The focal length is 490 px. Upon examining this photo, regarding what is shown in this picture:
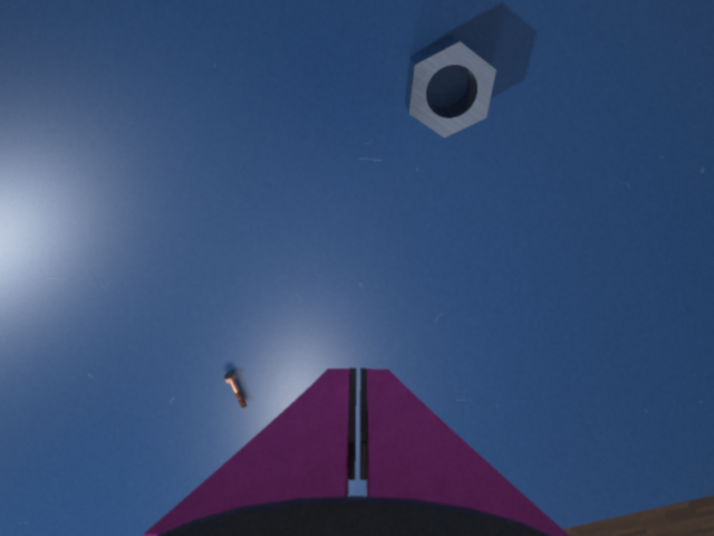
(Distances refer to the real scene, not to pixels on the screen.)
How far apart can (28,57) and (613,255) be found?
288mm

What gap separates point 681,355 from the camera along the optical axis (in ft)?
0.99

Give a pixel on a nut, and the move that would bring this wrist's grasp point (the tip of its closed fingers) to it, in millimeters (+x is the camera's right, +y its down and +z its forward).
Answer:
[466, 104], offset (45, -96, 84)

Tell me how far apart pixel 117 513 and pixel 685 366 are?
41.7cm

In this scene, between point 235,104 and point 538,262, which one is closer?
point 235,104

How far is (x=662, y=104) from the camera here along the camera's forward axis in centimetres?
21.5

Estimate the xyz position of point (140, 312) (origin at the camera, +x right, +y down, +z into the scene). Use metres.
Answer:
(-0.120, 0.024, 0.269)

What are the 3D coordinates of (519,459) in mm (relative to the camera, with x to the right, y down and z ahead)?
(118, 139, 353)

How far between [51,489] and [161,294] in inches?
8.28

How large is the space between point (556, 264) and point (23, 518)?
429 millimetres

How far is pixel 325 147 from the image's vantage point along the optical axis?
0.22 meters

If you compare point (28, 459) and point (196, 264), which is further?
point (28, 459)

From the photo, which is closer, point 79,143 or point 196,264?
point 79,143

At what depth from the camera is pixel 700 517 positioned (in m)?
1.57

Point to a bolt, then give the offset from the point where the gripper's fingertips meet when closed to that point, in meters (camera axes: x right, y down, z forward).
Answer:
(235, 389), offset (-0.075, 0.046, 0.181)

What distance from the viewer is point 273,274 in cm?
25.8

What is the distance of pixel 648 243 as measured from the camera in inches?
10.05

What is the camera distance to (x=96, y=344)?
281 mm

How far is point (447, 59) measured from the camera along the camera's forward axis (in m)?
0.19
